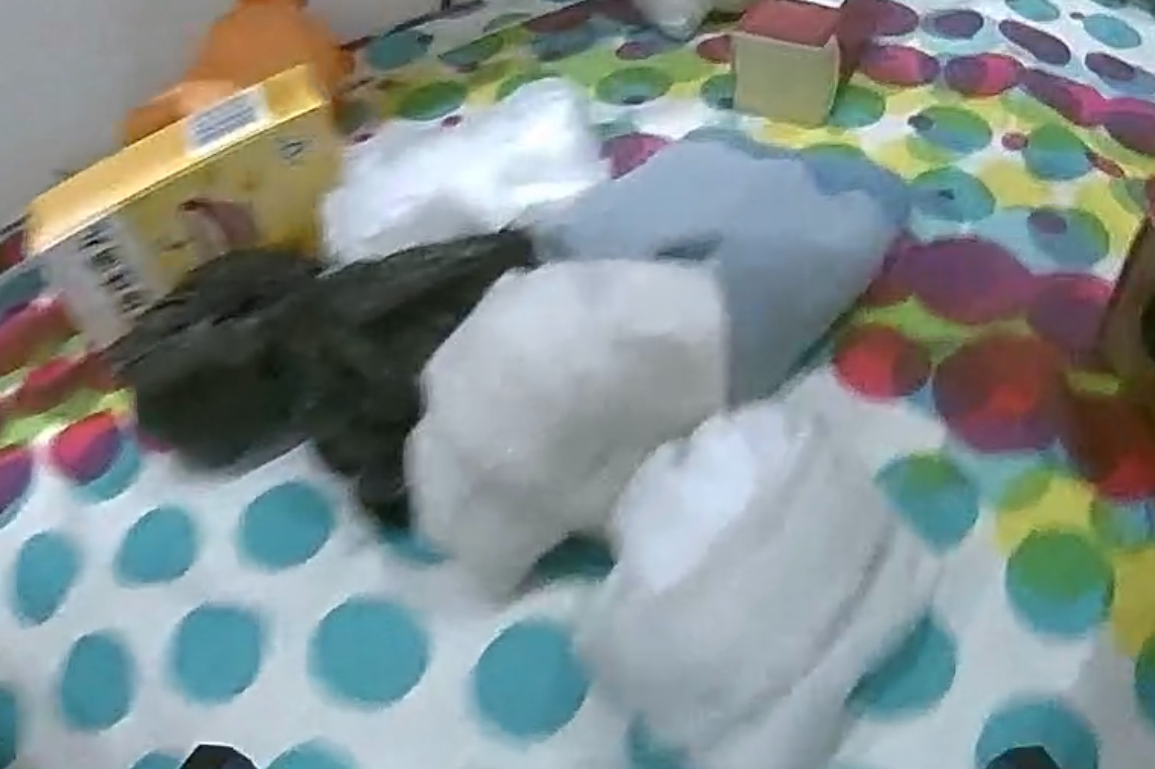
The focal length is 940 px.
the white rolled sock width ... 2.2in.
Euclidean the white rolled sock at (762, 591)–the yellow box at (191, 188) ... 6.9in.
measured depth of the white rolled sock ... 5.4in.
